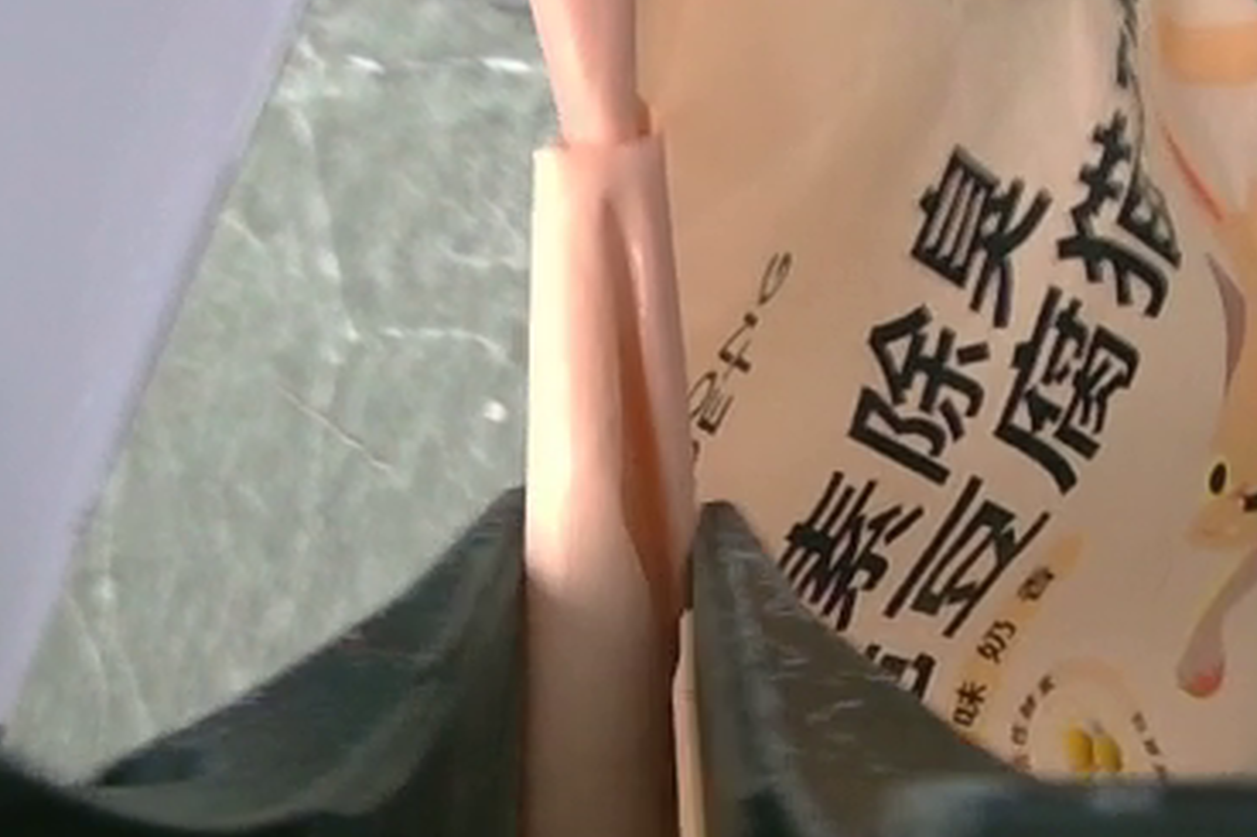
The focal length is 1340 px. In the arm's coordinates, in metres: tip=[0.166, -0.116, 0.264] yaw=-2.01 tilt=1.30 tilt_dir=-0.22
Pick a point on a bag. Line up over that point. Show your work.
Bag: at (1046, 319)
Spot straight below the gripper: (1073, 658)
Gap right in the image: about 0.017 m (measured parallel to the ground, though from here the point appears left of the landing spot)
Gap up in the image: about 0.048 m
Image right, in the arm's axes = (cos(yaw), sin(yaw)) = (cos(-2.01), sin(-2.01)) = (-0.425, -0.905)
Image up, in the arm's axes = (-sin(yaw), cos(yaw)) = (0.905, -0.425)
Move = gap right * image right + gap up * image up = 0.017 * (-0.425, -0.905) + 0.048 * (0.905, -0.425) = (0.036, -0.036) m
Goal = tip + move = (0.166, -0.116) + (0.036, -0.036) = (0.202, -0.152) m
Distance to move = sqrt(0.036^2 + (-0.036)^2) = 0.051 m
Lined up before moving (within 0.02 m)? 0.051 >= 0.02, so no
